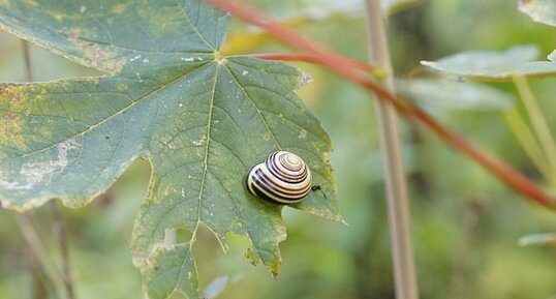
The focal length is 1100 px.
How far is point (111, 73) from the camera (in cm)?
35.1
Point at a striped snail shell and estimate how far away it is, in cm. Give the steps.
Position in the image: (280, 178)
Edge pixels: (247, 179), (312, 178)
Apparent size = √((312 − 247)² + (179 − 178)²) = 65 px
Physical size ≈ 2.0 cm
Depth = focal length × physical size ÷ apparent size = 1100 × 2.0 ÷ 65 = 33.8 cm
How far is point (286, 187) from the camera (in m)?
0.340
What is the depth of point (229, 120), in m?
0.349
